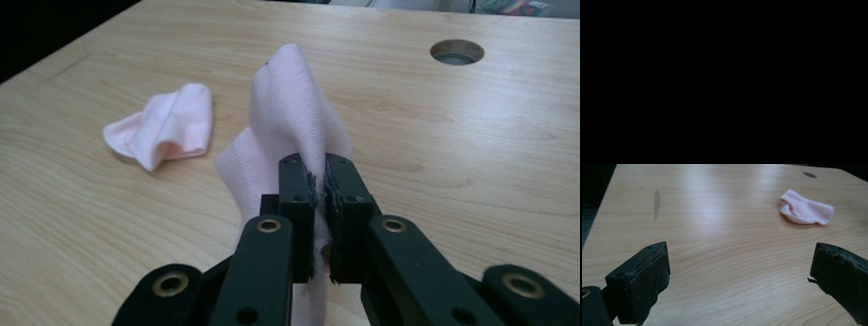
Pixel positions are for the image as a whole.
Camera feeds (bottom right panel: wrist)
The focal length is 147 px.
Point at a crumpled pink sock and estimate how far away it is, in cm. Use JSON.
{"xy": [806, 210], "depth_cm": 26.8}
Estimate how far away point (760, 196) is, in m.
0.311
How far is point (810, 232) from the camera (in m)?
0.251
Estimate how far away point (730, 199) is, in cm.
27.9
